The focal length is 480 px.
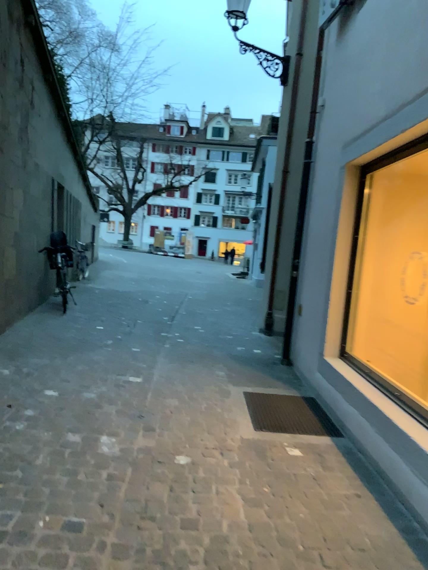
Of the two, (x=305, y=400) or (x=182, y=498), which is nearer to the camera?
(x=182, y=498)

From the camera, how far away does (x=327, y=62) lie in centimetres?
465

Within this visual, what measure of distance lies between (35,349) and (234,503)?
2986 millimetres

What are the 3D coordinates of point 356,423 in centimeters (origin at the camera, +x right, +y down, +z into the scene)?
(94, 95, 312)

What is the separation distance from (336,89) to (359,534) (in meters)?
3.66

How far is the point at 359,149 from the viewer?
3578mm

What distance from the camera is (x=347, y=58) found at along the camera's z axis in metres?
4.08

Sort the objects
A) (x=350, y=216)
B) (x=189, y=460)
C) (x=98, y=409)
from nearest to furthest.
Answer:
(x=189, y=460)
(x=98, y=409)
(x=350, y=216)

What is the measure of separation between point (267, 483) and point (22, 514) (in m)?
1.23

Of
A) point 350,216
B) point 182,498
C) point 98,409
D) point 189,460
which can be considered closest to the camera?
point 182,498

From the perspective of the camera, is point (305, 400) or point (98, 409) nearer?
point (98, 409)

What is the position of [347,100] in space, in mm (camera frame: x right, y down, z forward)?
(1126, -1495, 3975)

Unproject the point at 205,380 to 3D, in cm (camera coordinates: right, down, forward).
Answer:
(-7, 94, 439)

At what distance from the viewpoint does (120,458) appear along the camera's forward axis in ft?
8.75

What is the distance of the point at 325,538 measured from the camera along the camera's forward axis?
2.09m

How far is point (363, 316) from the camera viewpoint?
414cm

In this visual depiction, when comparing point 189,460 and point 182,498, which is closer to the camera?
point 182,498

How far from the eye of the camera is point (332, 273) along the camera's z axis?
4160mm

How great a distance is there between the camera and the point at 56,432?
9.57 feet

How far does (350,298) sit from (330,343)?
0.43m

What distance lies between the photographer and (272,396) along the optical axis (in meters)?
4.11

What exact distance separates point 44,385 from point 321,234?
2.77m

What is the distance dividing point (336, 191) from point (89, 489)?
10.2ft
